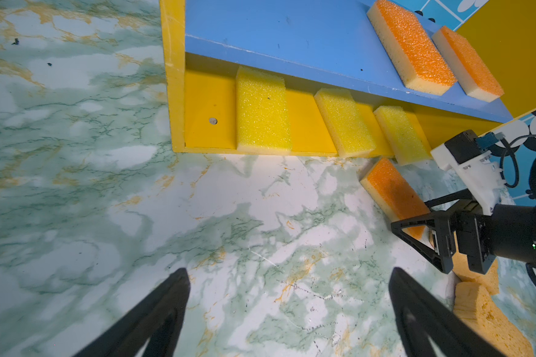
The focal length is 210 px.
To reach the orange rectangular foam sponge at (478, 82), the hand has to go right.
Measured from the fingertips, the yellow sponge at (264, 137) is 7.2 inches away.
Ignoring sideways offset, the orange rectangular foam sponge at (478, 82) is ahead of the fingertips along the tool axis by 9.4 inches.
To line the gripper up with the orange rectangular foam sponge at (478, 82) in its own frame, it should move 10.6 inches right and 2.0 inches up.
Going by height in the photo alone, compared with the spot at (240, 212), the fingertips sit lower.
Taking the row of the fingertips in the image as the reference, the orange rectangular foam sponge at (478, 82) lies above it.
